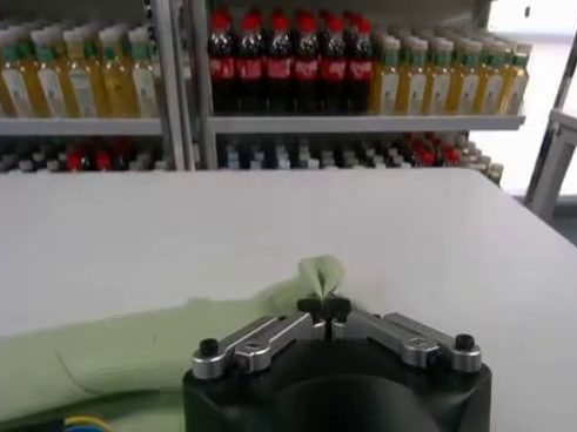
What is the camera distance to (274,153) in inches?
46.49

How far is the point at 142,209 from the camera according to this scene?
0.429m

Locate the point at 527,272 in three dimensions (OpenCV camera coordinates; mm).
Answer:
(212, 51, 330)

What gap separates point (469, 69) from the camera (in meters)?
1.003

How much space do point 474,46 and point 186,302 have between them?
102.0 cm

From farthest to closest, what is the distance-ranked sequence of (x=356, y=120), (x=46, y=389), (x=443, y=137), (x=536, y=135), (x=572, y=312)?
(x=536, y=135) > (x=443, y=137) > (x=356, y=120) > (x=572, y=312) > (x=46, y=389)

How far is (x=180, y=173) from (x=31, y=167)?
2.740ft

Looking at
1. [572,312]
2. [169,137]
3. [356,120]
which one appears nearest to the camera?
[572,312]

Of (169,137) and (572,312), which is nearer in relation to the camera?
(572,312)

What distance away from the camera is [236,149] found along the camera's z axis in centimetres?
124.6

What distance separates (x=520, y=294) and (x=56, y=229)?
0.427 meters

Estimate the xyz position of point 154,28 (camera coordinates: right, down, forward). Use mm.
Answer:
(-275, -387, 825)

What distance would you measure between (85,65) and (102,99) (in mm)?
83

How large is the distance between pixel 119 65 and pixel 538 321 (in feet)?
3.318

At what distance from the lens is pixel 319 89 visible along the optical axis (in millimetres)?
1021

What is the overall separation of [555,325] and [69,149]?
1189 mm

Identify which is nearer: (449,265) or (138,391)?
(138,391)

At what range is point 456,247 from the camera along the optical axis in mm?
366

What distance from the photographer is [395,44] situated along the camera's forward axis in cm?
96.8

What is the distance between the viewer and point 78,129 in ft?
3.276

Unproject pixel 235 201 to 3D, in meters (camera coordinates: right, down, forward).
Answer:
(-0.059, -0.017, 0.447)

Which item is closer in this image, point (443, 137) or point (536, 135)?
point (443, 137)

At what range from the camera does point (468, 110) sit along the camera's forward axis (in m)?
1.051
